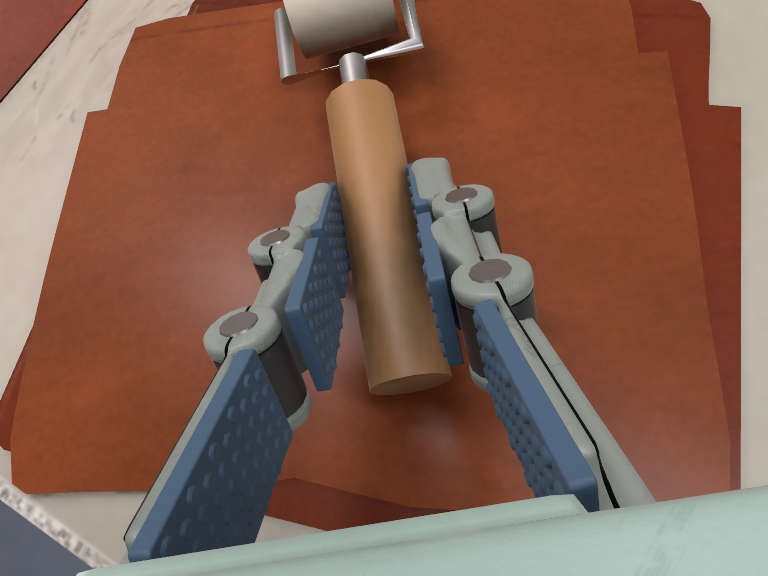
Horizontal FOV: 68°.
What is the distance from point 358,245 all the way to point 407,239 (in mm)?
15

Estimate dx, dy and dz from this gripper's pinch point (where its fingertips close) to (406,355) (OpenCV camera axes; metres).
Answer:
(0.008, 0.034, -0.016)

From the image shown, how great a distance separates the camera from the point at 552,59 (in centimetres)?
22.3

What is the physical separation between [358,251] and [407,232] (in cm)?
1.6

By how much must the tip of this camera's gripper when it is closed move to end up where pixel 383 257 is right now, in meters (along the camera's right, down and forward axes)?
(0.001, 0.007, -0.005)

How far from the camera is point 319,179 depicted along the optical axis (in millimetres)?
224

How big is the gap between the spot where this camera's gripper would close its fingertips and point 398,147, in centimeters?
3.3

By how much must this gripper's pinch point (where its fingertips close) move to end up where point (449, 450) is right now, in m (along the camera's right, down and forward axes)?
(0.022, 0.066, 0.005)

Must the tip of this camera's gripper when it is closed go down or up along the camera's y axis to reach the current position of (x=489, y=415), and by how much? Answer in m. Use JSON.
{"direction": "down", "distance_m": 0.056}

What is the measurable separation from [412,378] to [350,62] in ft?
0.374

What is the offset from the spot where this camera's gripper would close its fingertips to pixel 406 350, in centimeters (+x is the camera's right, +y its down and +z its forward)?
(0.8, 3.3, -1.6)

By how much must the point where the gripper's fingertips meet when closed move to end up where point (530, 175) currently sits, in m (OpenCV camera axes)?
(0.054, -0.025, 0.036)

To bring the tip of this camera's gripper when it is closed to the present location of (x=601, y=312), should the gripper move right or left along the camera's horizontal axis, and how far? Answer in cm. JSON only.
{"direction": "right", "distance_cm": 7.1}

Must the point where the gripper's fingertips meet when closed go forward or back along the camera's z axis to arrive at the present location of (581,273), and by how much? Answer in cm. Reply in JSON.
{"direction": "forward", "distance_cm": 1.9}

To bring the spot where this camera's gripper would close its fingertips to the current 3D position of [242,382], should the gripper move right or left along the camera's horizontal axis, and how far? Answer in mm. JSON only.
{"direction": "left", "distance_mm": 24}

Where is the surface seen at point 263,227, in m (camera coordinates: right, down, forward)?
(-0.047, -0.023, 0.220)

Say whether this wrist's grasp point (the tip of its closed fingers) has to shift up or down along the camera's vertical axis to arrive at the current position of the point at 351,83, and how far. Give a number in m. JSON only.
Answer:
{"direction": "up", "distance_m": 0.051}

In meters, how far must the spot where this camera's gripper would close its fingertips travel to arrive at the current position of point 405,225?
0.008

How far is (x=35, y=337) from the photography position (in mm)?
222

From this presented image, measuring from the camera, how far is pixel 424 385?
167 mm
